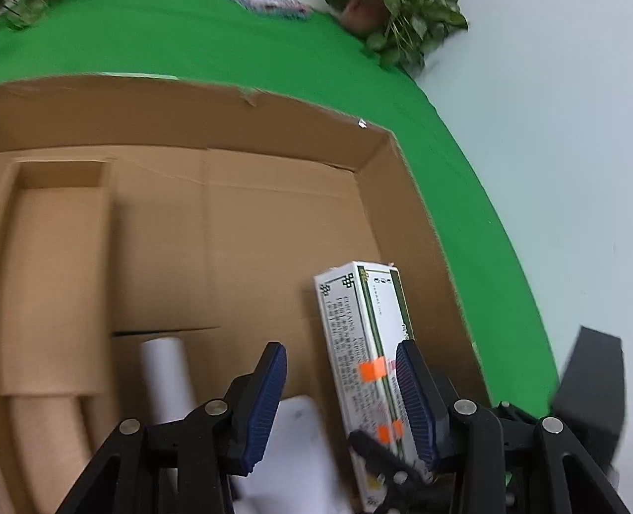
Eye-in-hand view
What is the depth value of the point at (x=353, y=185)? I'd estimate 359 mm.
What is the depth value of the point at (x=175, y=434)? I'd estimate 69 mm.
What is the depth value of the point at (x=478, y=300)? I'd estimate 404 mm.
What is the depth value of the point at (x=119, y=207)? I'd estimate 220 mm.
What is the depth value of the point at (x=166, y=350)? I'd estimate 168 mm.
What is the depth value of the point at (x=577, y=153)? I'd estimate 417 mm.
